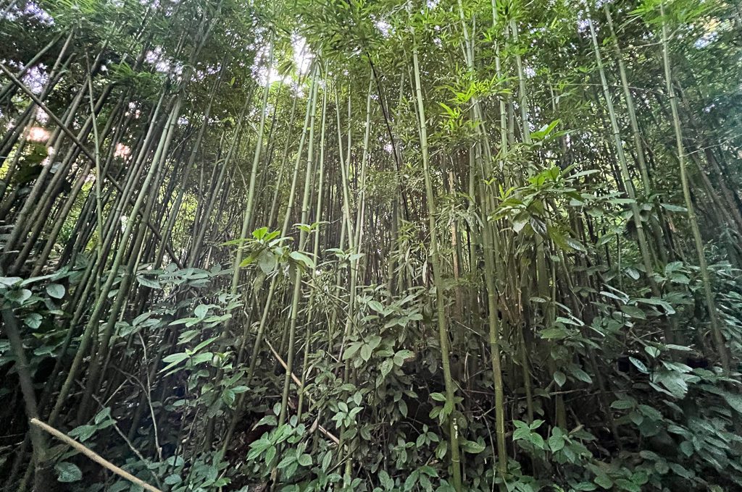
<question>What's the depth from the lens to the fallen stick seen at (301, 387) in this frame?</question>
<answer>312 cm</answer>
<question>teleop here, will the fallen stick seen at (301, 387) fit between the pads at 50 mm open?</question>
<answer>yes</answer>
